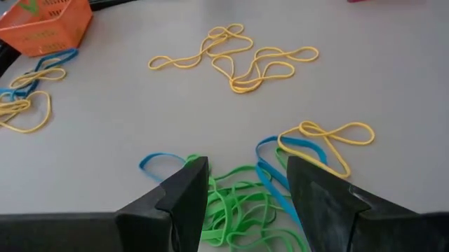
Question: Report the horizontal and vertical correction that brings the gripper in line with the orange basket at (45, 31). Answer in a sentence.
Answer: The alignment correction needed for the orange basket at (45, 31) in the gripper's own frame is 29.8 cm left and 7.7 cm up.

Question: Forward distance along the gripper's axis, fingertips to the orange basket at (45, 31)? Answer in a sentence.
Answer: The approach-axis offset between the TCP and the orange basket at (45, 31) is 28.9 cm.

